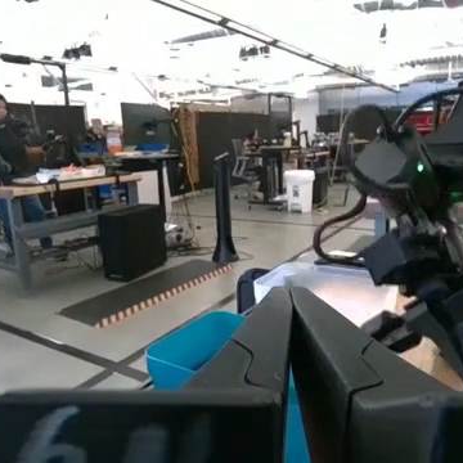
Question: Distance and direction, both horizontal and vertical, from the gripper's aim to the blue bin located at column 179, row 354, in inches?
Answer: 3.6 left / 8.6 down

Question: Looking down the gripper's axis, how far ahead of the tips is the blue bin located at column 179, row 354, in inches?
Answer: 11.0

